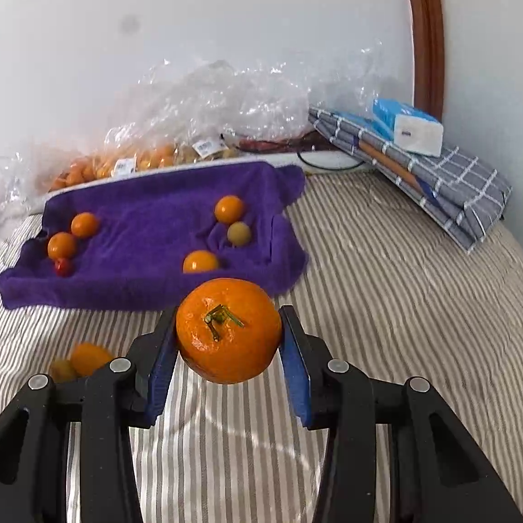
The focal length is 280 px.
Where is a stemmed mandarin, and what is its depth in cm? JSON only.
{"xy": [227, 330], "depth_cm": 9.5}
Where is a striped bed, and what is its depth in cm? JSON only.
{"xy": [406, 295], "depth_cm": 22.0}
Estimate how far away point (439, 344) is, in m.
0.176
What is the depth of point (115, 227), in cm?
36.5
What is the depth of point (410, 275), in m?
0.237
